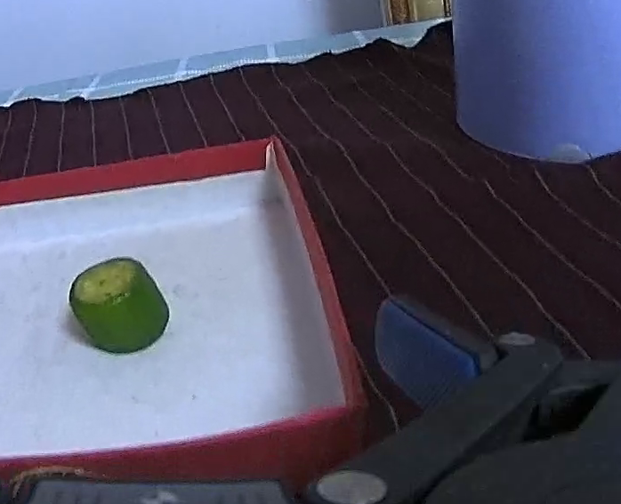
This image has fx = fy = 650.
1. Which of the two, the point at (x=306, y=125) or the point at (x=417, y=69), is further from the camera?
(A) the point at (x=417, y=69) (B) the point at (x=306, y=125)
A
2. what's the gap in depth from the point at (x=283, y=253) to the point at (x=564, y=114)
(A) 0.044 m (B) 0.021 m (C) 0.010 m
A
3. Find the depth of the point at (x=385, y=115).
(A) 0.429 m (B) 0.116 m (C) 0.825 m (D) 0.223 m
A
4. Give me the depth of the point at (x=415, y=494).
(A) 0.034 m (B) 0.065 m
B
